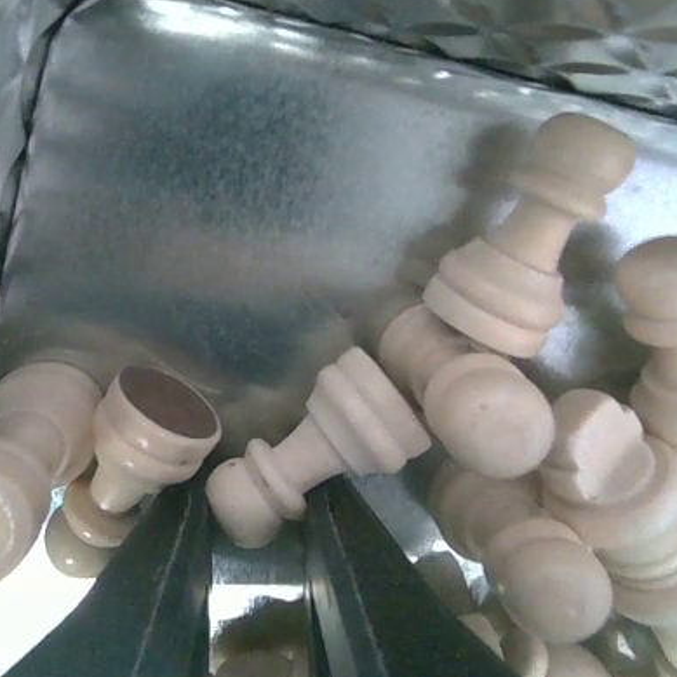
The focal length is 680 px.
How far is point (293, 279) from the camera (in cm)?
9.3
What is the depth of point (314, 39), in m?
0.09
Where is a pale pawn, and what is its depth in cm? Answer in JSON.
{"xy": [495, 288], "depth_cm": 8.0}
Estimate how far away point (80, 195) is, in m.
0.09
